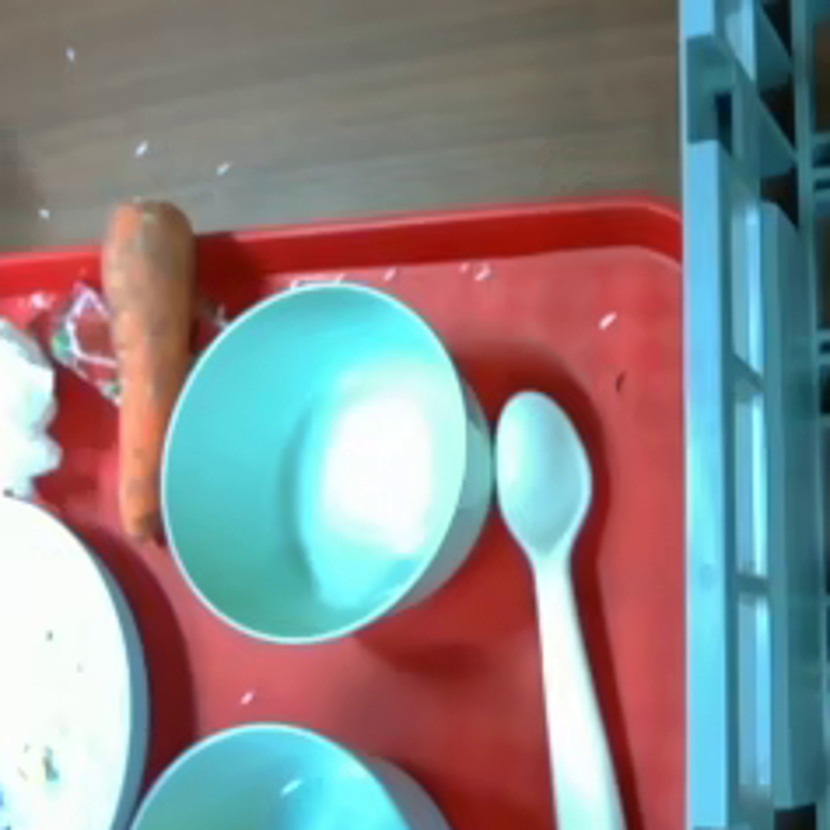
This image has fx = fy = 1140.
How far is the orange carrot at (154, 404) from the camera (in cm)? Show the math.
True size ≈ 12.1 cm
Edge pixels: (144, 205), (161, 523)
Size in the image = √((161 - 144)² + (523 - 205)²) = 318 px
Distance from the camera = focal length · true size / size in the image = 1140 · 12.1 / 318 = 43.4 cm
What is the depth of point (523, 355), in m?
0.398
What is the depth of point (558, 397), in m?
0.388
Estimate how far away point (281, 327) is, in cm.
39.6
